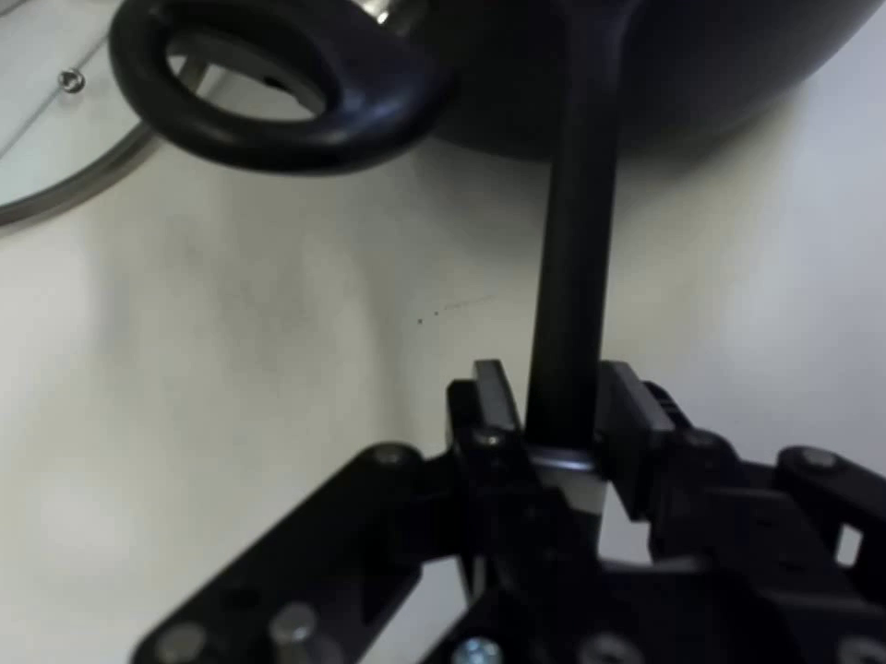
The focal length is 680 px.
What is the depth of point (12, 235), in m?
0.269
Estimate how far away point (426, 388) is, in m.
0.243
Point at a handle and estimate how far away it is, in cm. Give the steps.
Position in the image: (307, 42)
Endpoints: (121, 86), (452, 86)
Size in the image = 452 − 121 = 331 px
Actual size ≈ 7.8 cm
Depth = focal length × actual size / size in the image = 680 × 7.8 / 331 = 16.0 cm
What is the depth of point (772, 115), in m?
0.271
